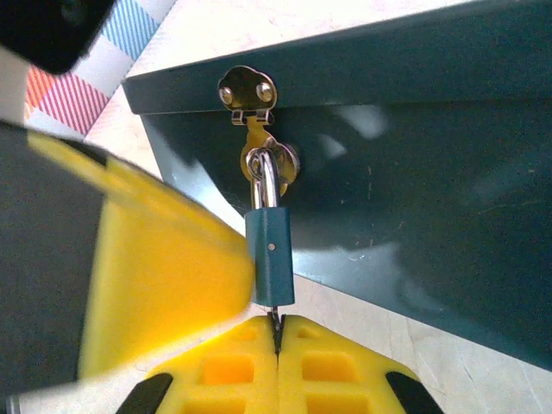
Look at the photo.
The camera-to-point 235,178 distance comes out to 137 mm.
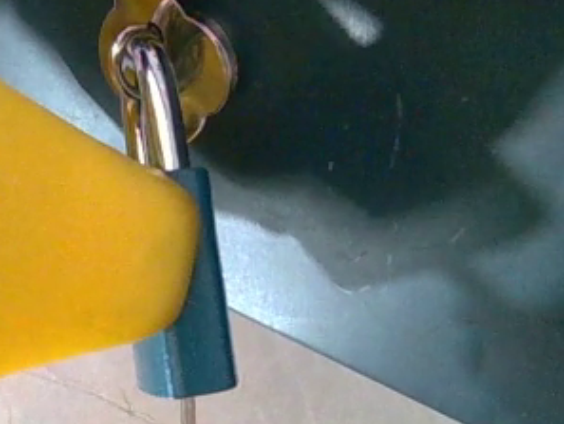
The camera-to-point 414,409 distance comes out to 169 mm.
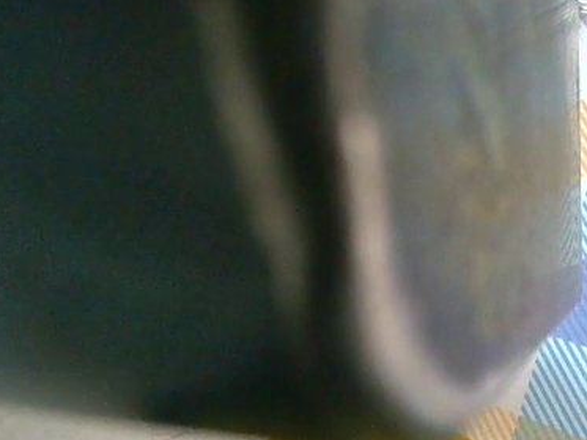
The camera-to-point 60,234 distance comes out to 131 mm.
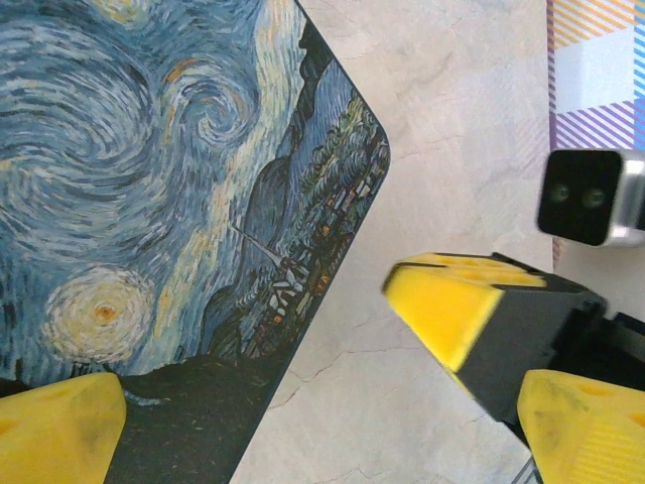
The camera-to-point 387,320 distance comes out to 287 mm.
